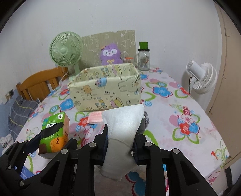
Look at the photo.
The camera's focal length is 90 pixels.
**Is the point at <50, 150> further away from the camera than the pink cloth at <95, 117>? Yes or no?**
No.

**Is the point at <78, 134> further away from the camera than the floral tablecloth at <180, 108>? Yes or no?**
No.

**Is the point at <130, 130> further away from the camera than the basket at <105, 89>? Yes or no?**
No.

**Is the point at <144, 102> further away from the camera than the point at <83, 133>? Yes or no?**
Yes.

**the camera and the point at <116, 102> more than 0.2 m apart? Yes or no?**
Yes.

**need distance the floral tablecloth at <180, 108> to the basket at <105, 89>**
0.231 m.

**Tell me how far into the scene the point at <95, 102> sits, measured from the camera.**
0.251 m.

